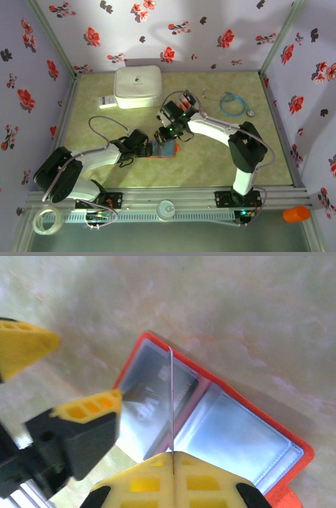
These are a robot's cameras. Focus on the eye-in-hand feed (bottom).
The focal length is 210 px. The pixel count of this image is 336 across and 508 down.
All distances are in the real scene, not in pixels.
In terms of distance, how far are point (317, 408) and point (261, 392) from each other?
0.115 ft

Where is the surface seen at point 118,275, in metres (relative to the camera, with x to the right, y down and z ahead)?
(-0.043, -0.092, 0.174)

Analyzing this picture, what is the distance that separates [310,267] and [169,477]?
0.476ft

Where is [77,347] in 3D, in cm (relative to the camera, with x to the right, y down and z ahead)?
(-9.0, -3.4, 20.1)

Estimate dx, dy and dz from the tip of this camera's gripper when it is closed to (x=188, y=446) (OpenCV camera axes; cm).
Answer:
(1.3, 1.4, 6.7)

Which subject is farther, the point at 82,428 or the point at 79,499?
the point at 79,499

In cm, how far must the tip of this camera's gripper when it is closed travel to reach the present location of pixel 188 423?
6.6

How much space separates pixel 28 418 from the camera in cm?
24.5

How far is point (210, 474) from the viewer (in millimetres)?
71

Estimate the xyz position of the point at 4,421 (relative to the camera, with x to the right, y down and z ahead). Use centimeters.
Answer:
(-21.6, 5.2, 26.5)

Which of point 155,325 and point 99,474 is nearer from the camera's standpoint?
point 155,325

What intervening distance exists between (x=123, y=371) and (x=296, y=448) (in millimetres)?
143

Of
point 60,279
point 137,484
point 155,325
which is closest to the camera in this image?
point 137,484

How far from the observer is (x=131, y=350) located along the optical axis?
0.585 feet

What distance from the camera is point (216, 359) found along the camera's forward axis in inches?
6.00

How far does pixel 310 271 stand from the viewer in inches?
4.90

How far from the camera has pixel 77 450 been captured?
0.118 metres

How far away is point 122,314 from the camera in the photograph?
17.7cm

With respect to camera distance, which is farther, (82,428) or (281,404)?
(281,404)

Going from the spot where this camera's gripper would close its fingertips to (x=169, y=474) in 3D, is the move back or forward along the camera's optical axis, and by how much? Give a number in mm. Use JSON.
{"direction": "back", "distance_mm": 22}

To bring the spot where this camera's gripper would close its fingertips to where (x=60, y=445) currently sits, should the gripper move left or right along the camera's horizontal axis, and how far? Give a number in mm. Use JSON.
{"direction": "left", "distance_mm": 61}

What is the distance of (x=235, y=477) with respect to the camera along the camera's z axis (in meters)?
0.067

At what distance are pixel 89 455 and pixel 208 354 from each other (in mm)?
110

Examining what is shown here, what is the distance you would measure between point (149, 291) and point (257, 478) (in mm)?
165

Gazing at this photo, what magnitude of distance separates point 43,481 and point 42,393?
141mm

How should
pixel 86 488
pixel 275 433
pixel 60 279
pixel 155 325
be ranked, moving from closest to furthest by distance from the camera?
pixel 275 433, pixel 155 325, pixel 60 279, pixel 86 488

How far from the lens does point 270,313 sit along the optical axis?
0.135 m
